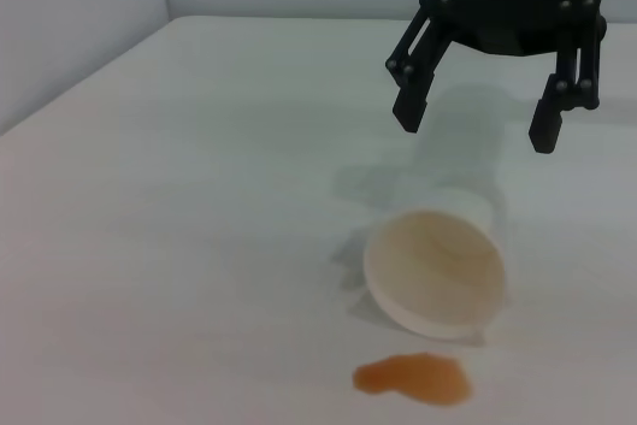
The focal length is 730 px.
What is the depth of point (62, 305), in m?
0.409
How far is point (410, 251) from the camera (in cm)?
41.5
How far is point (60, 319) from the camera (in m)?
0.397
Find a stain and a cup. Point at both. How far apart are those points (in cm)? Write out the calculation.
Stain: pixel (413, 377), depth ≈ 35.1 cm
Cup: pixel (434, 267), depth ≈ 41.3 cm
Gap across the image ≈ 4.5 cm
Depth gap = 41.3 - 35.1 = 6.2 cm
Distance = √(gap across the image² + depth gap²) = √(4.5² + 6.2²) = 7.7 cm
